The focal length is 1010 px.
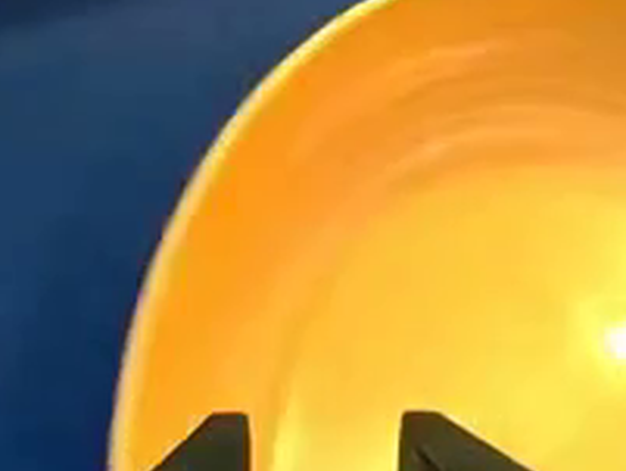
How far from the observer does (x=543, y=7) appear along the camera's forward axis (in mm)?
245

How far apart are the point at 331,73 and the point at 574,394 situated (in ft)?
0.340

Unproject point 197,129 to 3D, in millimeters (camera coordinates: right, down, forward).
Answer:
(-27, -24, 233)

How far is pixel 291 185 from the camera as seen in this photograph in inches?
8.51

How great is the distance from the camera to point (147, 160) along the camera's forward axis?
22.6 centimetres

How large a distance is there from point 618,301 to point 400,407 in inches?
2.85

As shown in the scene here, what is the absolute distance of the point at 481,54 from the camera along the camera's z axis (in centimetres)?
24.2

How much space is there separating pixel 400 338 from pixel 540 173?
0.200 feet

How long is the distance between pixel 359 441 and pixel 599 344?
75 millimetres

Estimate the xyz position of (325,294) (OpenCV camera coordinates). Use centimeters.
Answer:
(0.2, 1.3, 22.6)

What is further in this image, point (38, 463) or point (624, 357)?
point (624, 357)

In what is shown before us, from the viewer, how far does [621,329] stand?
26.4 centimetres

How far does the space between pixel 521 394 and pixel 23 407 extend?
11.8 centimetres

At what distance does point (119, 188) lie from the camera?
22.2 centimetres

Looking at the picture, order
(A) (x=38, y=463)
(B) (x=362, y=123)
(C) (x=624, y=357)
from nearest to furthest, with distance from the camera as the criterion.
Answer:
(A) (x=38, y=463)
(B) (x=362, y=123)
(C) (x=624, y=357)

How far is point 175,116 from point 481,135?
75mm

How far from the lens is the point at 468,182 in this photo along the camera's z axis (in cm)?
25.1

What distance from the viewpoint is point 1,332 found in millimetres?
203

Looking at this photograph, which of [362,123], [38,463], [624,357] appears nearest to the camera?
[38,463]

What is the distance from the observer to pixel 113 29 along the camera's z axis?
229 mm

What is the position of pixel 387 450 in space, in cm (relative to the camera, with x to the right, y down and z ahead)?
(1.6, 4.8, 22.6)

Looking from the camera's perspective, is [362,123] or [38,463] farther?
[362,123]
